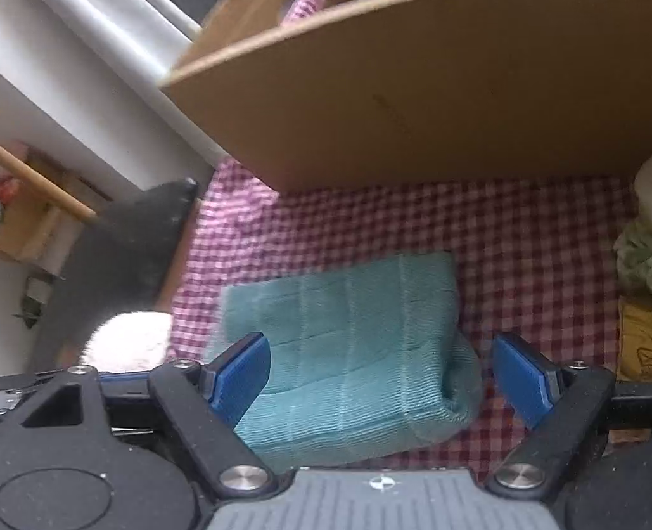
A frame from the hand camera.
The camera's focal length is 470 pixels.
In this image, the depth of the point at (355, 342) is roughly twenty centimetres.
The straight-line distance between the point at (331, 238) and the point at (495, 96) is thirteen centimetres.
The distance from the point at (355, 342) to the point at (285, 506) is fourteen centimetres.
